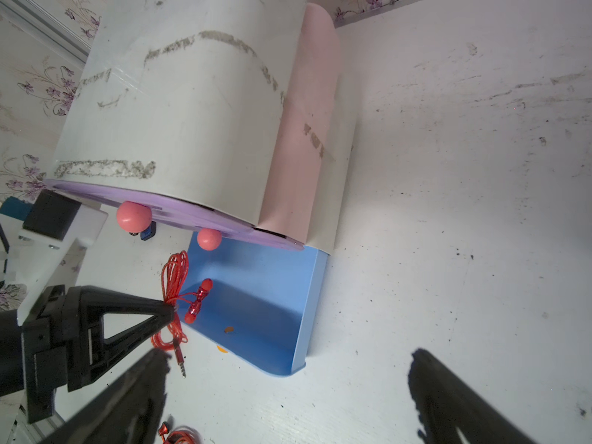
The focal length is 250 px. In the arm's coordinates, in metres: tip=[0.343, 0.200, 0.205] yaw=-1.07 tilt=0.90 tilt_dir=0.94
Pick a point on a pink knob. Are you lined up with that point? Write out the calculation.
Pink knob: pixel (134, 215)
Going straight down, the gripper lands at: (373, 329)
Error right in the image ≈ -0.125 m
Error up in the image ≈ 0.078 m
Image right, in the arm's axes = (cos(yaw), sin(yaw)) = (cos(-1.07), sin(-1.07)) = (0.480, -0.877)
Image up, in the arm's axes = (-sin(yaw), cos(yaw)) = (0.877, 0.480)
Move = error right · image right + error up · image up = -0.125 · (0.480, -0.877) + 0.078 · (0.877, 0.480) = (0.008, 0.147) m
Target = tip + move = (0.343, 0.200) + (0.008, 0.147) = (0.351, 0.347) m
Distance to move = √(0.008² + 0.147²) = 0.147 m
Lined up (within 0.02 m)? 0.147 ≥ 0.02, so no
